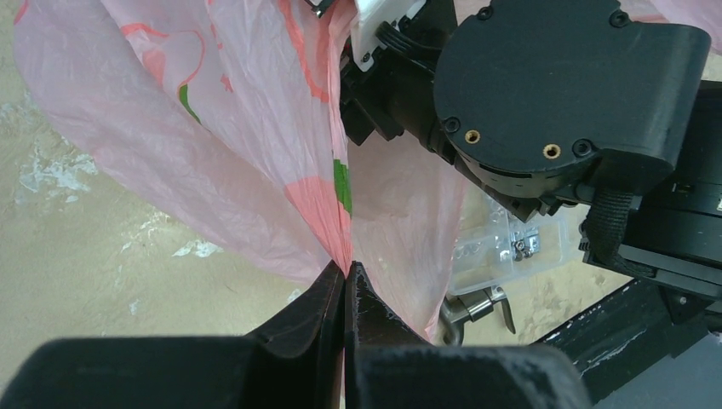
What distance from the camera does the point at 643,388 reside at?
45.6 centimetres

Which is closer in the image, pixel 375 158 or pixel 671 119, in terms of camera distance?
pixel 671 119

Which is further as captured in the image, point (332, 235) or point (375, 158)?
point (375, 158)

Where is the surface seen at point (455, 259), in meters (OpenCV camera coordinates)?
(0.089, 0.051, 0.365)

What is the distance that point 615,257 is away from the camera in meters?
0.143

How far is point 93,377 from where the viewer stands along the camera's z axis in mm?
31

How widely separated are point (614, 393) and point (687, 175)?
436 millimetres

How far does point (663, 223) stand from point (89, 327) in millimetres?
383

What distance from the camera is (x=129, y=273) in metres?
0.298

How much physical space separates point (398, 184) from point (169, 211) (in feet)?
0.645

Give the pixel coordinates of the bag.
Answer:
[255,129]

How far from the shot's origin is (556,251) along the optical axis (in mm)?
406

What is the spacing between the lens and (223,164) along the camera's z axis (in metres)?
0.296

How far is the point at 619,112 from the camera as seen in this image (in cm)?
10.1

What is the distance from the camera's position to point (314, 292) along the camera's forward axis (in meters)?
0.106

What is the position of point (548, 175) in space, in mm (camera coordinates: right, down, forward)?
(59, -10, 118)

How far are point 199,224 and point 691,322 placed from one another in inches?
23.54

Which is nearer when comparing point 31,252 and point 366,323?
point 366,323
